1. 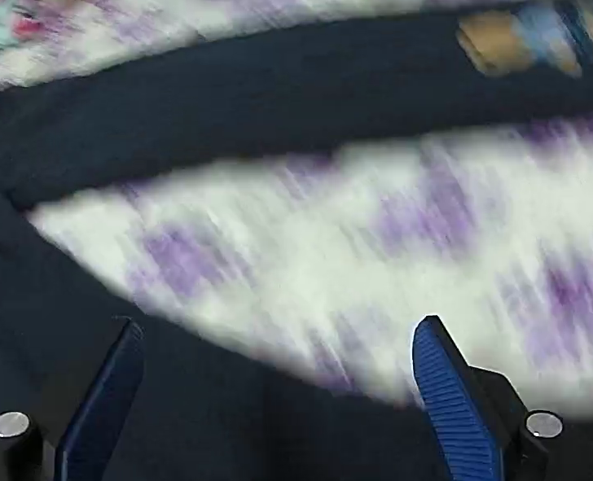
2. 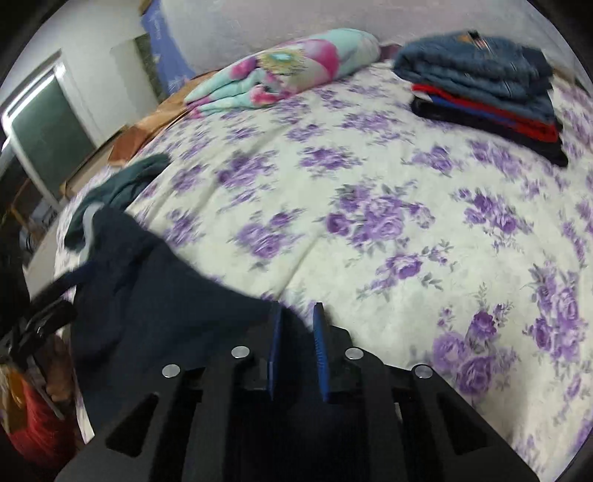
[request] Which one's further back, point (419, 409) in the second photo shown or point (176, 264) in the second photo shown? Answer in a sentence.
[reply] My answer is point (176, 264) in the second photo shown.
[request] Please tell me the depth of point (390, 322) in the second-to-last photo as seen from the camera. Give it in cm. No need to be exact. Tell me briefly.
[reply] About 15 centimeters from the camera.
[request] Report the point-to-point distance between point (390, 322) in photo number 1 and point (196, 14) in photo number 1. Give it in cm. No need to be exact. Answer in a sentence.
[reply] I'd say 34 centimeters.
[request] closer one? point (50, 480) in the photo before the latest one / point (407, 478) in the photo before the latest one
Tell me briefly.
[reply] point (50, 480) in the photo before the latest one
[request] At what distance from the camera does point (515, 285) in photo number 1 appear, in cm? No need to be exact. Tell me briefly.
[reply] Maybe 14 centimeters.
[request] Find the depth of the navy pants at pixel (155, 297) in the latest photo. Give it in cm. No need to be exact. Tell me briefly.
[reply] Close to 13 centimeters.
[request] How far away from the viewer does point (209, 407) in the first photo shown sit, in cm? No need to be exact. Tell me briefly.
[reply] 15 centimeters, roughly.
